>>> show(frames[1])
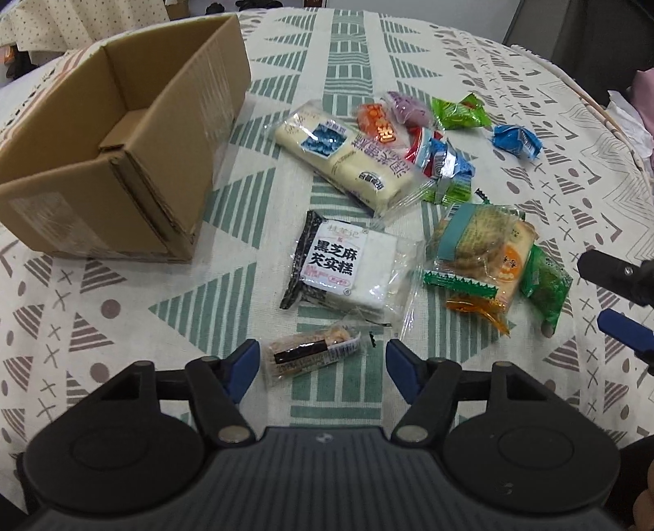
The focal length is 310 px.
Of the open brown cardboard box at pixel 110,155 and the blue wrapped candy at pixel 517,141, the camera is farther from the blue wrapped candy.
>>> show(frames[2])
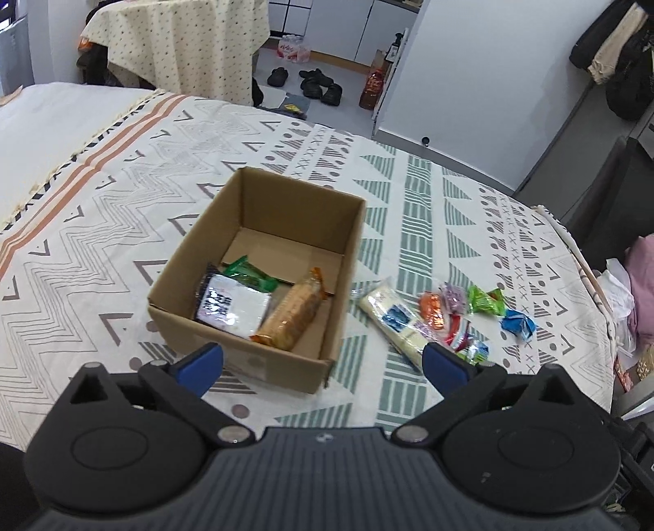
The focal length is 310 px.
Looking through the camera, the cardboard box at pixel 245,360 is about 222mm away.
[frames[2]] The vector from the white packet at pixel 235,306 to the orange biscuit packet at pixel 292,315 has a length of 56mm.
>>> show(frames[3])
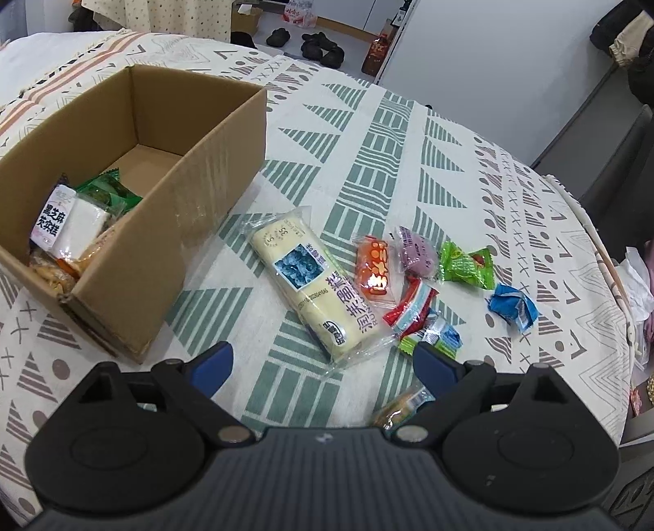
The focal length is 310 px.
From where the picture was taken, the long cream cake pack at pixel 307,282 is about 209mm away.
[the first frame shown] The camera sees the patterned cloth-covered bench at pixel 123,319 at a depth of 172mm.
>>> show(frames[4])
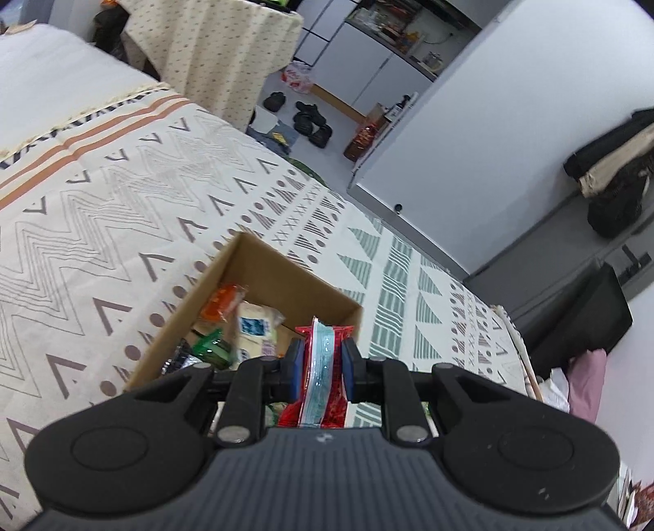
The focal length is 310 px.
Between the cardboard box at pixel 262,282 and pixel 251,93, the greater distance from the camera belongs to pixel 251,93.
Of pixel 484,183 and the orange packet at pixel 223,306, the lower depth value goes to the orange packet at pixel 223,306.
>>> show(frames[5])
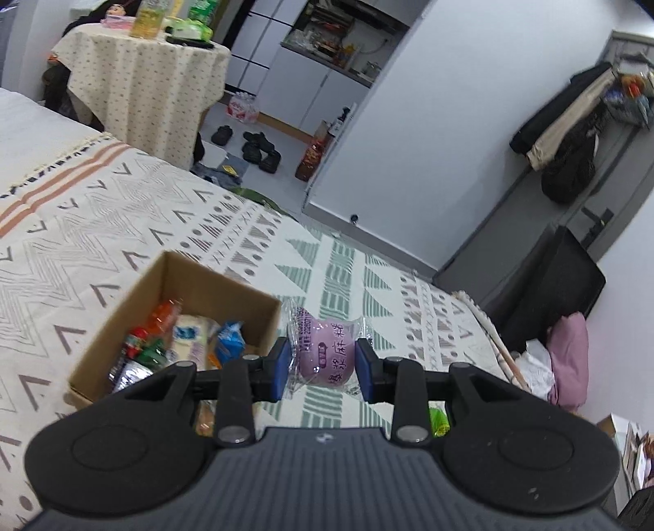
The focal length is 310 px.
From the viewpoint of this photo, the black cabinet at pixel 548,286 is 675mm away.
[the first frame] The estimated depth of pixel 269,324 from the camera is 177mm.
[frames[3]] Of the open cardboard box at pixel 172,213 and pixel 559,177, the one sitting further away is pixel 559,177.
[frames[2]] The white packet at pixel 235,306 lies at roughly 282mm from the camera.
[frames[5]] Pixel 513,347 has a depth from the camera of 698mm.
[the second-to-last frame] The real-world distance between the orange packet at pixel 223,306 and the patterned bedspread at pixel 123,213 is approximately 192mm.
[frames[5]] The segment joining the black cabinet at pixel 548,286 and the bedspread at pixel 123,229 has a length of 991mm.
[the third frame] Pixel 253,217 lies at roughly 253mm from the camera.
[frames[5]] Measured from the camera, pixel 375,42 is 2276mm away.
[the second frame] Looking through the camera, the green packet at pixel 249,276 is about 313mm away.
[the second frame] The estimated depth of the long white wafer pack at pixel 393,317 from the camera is 339mm.
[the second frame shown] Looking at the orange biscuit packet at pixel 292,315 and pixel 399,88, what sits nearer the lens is the orange biscuit packet at pixel 292,315.
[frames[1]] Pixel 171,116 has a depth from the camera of 126mm.
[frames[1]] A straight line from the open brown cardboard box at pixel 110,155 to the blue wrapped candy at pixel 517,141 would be 346mm long.
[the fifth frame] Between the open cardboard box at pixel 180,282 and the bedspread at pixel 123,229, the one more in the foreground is the open cardboard box.
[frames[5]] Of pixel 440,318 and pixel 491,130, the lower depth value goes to pixel 440,318.
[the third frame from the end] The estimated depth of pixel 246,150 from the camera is 202mm.
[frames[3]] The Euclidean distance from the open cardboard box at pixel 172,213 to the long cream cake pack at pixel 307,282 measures 103mm.
